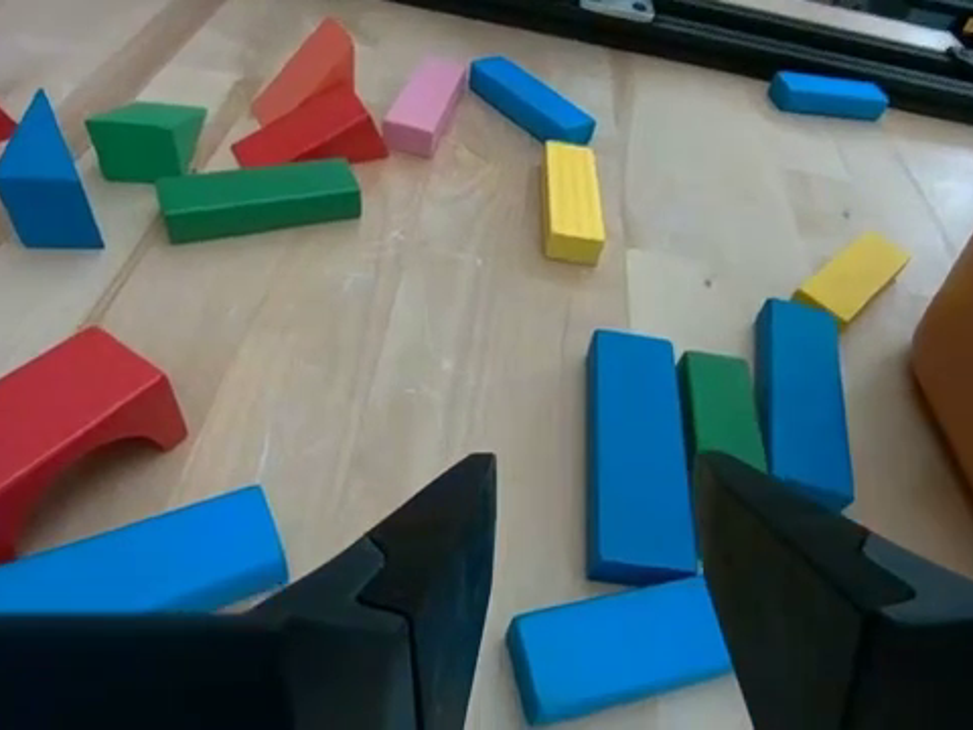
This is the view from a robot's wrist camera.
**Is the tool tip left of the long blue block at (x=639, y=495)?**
yes

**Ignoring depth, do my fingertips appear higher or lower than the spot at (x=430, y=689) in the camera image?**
higher

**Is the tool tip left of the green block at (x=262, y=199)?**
no

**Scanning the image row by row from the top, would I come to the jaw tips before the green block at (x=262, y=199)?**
no

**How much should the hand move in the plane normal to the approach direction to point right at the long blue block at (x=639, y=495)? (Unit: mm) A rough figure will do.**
right 23 mm / down 50 mm

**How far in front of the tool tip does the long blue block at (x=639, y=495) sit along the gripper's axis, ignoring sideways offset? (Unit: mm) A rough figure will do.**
77 mm

